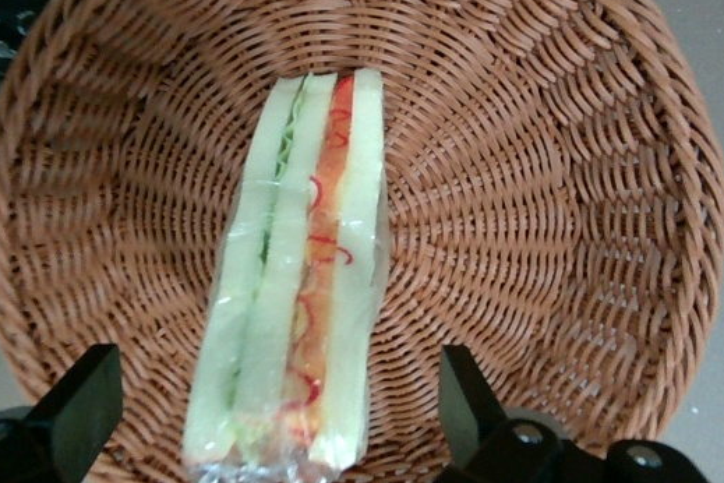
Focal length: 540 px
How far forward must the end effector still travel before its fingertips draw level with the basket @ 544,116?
90 mm
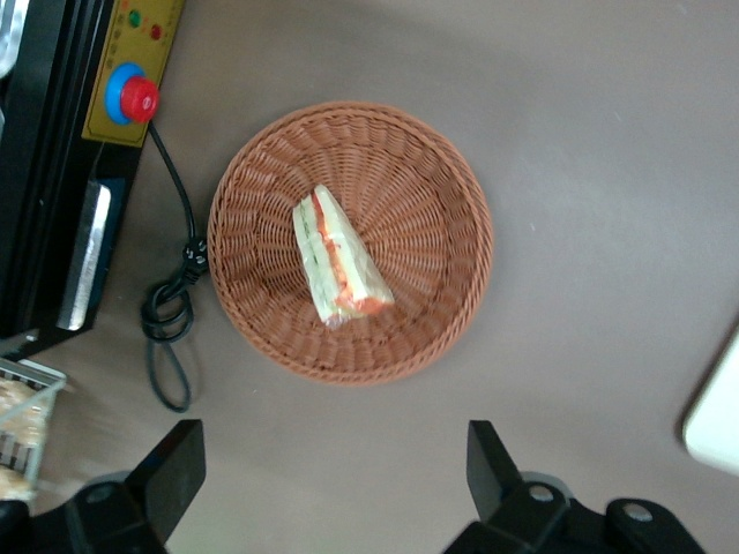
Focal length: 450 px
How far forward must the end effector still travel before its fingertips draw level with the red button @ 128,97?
288 mm
